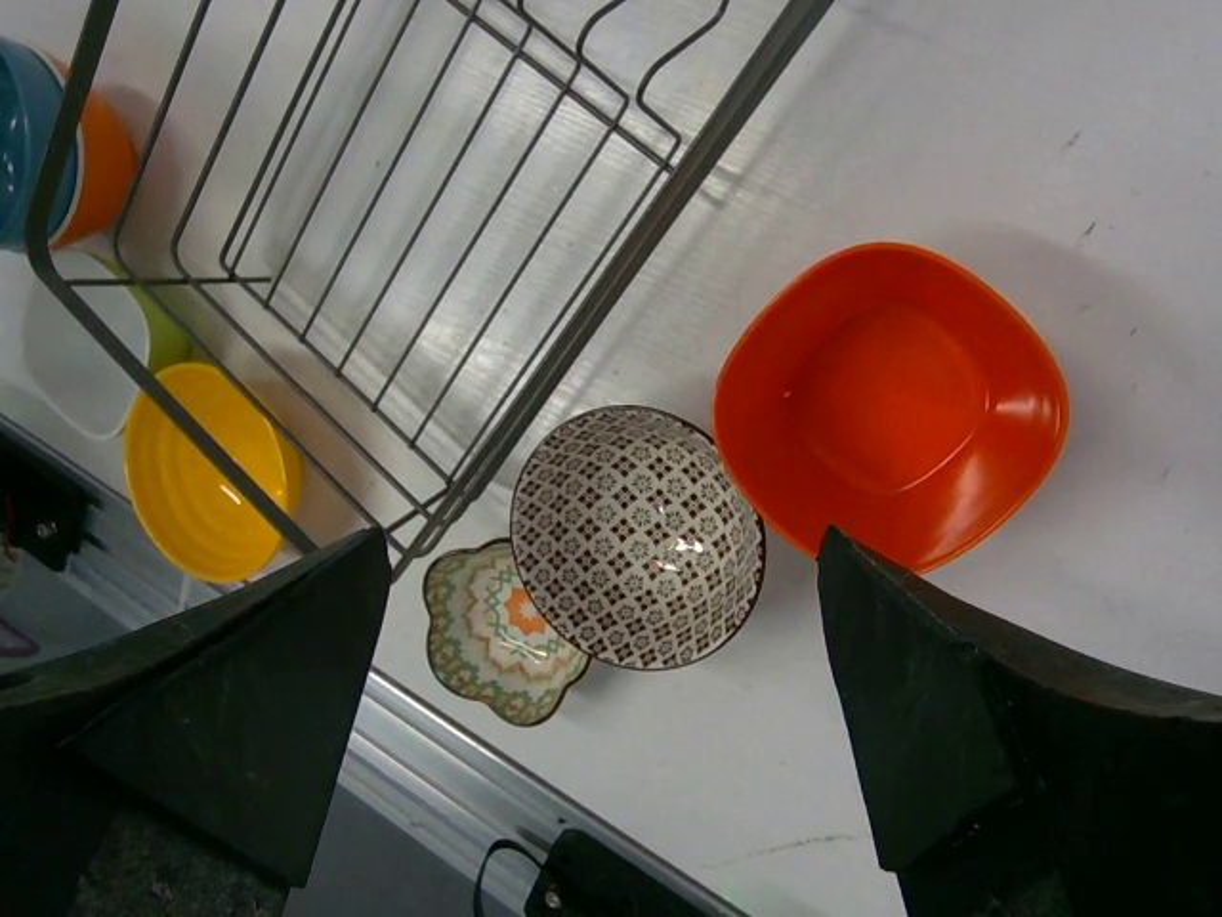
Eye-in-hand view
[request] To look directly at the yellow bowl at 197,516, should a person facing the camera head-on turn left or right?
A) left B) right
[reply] B) right
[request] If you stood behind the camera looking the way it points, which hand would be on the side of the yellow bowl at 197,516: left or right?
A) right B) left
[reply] B) left
